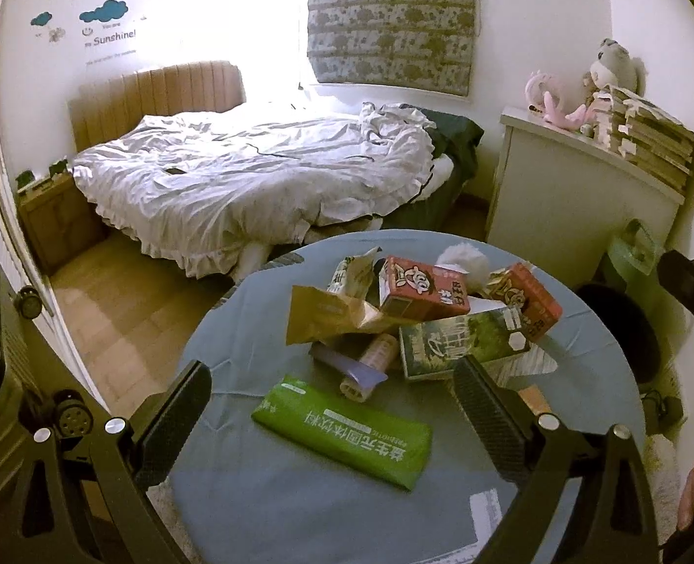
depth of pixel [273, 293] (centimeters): 36.4
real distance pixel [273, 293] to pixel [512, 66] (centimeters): 190.0
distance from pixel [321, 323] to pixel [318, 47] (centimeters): 231.4
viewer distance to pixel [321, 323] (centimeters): 28.3
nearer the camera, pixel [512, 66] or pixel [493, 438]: pixel [493, 438]
